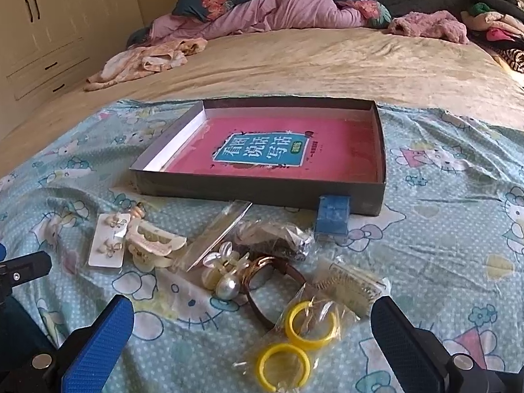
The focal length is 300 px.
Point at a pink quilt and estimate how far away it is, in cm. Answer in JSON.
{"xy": [279, 8], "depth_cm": 124.4}
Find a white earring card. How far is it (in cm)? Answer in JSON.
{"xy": [109, 241], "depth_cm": 28.5}
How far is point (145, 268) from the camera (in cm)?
27.7
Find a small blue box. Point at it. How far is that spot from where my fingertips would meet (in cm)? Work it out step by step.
Where the fingertips would meet: at (254, 298), depth: about 12.9 cm
Small blue box: at (332, 214), depth: about 26.0 cm
Ahead = object depth - fingertip depth = 26.0 - 12.9 = 13.1 cm
Right of the fingertips: about 7.2 cm
Down from the fingertips: about -3.9 cm
Total distance = sqrt(ahead^2 + right^2 + down^2) = sqrt(13.1^2 + 7.2^2 + (-3.9)^2) = 15.4 cm
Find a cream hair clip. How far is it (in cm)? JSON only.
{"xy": [154, 243], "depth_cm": 27.5}
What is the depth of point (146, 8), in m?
2.280
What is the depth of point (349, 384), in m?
0.176
